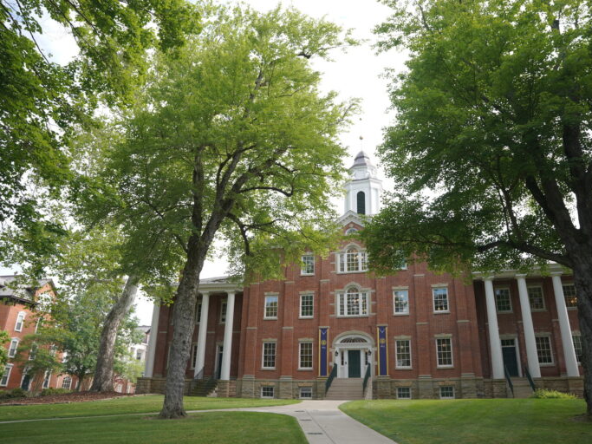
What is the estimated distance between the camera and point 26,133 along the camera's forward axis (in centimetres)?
857

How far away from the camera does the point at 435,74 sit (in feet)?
41.2

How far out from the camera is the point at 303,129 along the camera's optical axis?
46.9 feet

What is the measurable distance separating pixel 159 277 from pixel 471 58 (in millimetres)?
14239

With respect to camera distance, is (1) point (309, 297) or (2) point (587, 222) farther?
(1) point (309, 297)

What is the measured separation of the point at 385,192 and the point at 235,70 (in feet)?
20.9

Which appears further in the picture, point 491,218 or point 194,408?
point 194,408

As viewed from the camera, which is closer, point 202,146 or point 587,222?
point 587,222

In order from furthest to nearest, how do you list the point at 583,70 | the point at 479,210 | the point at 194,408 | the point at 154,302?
the point at 154,302 → the point at 194,408 → the point at 479,210 → the point at 583,70

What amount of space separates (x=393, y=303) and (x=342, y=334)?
391cm

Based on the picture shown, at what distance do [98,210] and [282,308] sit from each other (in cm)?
1800

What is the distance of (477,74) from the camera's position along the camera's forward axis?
11.9 meters

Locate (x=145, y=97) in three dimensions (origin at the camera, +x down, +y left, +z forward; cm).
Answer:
(-472, 571, 1661)

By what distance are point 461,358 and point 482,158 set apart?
1757 cm

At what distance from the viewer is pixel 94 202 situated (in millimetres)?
12594

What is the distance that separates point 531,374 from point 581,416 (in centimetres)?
1470

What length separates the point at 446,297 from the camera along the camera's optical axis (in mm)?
27227

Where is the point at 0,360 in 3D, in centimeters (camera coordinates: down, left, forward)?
(1009, 2157, 3221)

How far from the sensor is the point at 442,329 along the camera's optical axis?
87.6 feet

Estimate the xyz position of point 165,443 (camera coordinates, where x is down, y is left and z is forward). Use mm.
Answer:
(4102, 2422, 8108)

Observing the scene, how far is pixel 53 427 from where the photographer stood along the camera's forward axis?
35.5 feet

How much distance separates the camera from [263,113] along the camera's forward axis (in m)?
13.8

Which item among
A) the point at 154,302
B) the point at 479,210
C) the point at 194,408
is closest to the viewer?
the point at 479,210
